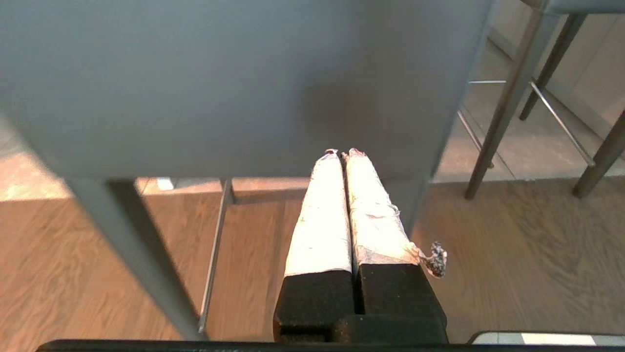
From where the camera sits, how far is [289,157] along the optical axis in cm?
28.0

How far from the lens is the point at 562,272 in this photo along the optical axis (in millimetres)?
829

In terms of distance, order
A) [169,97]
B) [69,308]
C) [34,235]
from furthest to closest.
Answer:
[34,235]
[69,308]
[169,97]

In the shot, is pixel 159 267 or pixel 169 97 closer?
pixel 169 97

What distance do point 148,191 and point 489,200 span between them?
1113mm

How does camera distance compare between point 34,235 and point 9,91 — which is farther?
point 34,235

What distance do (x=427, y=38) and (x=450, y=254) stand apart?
2.627 feet

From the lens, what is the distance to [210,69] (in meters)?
0.217

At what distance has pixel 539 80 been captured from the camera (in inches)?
46.79

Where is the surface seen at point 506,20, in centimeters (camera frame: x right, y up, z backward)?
(102.1, 84.1, -168.6)

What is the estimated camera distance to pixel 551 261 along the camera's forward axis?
0.852 m

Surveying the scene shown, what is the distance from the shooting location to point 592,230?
921 millimetres

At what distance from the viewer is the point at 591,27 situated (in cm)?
117.7

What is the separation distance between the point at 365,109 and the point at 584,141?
138.7 centimetres

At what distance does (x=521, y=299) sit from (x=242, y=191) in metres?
0.837

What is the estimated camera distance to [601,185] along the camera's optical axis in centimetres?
104.6

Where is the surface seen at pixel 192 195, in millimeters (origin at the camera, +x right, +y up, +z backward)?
(-402, -55, -1027)

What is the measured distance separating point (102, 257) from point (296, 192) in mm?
583

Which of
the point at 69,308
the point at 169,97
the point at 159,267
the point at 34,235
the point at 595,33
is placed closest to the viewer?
the point at 169,97

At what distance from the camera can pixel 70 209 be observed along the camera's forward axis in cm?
98.4

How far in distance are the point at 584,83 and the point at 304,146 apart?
144.0cm

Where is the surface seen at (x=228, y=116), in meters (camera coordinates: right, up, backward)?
(-0.068, 0.048, -0.247)
